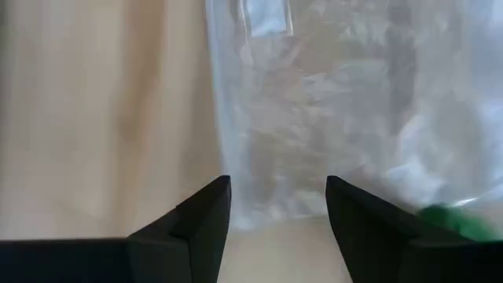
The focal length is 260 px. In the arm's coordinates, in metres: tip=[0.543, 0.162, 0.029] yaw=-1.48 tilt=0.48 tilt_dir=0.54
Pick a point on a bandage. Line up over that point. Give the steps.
Bandage: at (451, 222)
Where the gripper would land: (287, 180)
Offset right in the image ≈ 0.080 m
Offset up in the image ≈ -0.019 m
Image right, in the arm's axes = (cos(yaw), sin(yaw)) = (cos(-1.48), sin(-1.48)) = (0.091, -0.996)
Image up, in the arm's axes = (-sin(yaw), cos(yaw)) = (0.996, 0.091)
Move = offset right × image right + offset up × image up = 0.080 × (0.091, -0.996) + (-0.019) × (0.996, 0.091) = (-0.012, -0.081) m
Goal = tip + move = (0.543, 0.162) + (-0.012, -0.081) = (0.531, 0.081) m
Distance to move = √((-0.012)² + (-0.081)²) = 0.082 m
Lined up to begin with (within 0.02 m)? 0.082 ≥ 0.02, so no
